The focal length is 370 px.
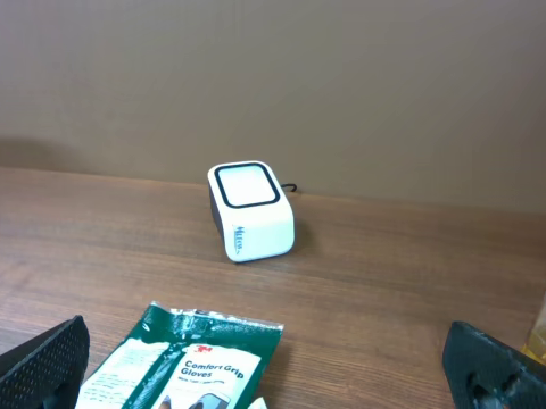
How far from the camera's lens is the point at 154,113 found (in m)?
0.647

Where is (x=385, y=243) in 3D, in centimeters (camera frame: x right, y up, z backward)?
(15.0, -5.3, -49.7)

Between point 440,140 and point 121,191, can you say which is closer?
point 440,140

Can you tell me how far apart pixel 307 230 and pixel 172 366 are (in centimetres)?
28.8

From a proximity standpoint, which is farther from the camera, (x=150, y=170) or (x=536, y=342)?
(x=150, y=170)

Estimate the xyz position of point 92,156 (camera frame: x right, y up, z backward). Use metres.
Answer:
(-0.354, 0.095, -0.715)

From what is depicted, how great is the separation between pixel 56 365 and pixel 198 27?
581mm

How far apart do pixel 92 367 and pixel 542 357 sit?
0.346 m

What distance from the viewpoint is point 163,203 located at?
60.2cm

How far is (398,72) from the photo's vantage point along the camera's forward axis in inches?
21.06

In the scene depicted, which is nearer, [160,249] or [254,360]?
[254,360]

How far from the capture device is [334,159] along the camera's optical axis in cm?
61.4

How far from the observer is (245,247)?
0.450 meters

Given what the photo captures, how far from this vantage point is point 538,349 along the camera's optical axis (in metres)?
0.261

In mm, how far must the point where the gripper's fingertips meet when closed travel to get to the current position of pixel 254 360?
215

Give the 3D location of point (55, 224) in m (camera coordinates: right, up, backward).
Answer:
(-0.323, -0.029, -0.537)

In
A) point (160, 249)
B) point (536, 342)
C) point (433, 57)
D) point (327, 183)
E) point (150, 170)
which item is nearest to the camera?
point (536, 342)

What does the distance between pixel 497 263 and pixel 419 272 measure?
0.107m

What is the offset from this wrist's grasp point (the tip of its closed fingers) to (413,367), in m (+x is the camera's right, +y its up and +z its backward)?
(0.121, -0.104, -0.220)

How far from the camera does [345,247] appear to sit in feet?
1.599

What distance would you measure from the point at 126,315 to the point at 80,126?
472mm

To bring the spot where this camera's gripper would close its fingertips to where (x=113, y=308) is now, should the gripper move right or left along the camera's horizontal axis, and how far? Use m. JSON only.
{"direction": "left", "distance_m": 0.163}

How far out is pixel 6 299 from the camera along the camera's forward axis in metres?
0.385

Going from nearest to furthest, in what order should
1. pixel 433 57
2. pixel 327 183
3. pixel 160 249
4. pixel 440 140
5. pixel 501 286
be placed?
pixel 501 286, pixel 160 249, pixel 433 57, pixel 440 140, pixel 327 183

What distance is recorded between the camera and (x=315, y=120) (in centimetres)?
59.3

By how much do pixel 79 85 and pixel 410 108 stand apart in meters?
0.569

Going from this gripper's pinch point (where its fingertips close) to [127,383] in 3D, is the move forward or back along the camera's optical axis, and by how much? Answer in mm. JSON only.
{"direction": "forward", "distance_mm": 181}
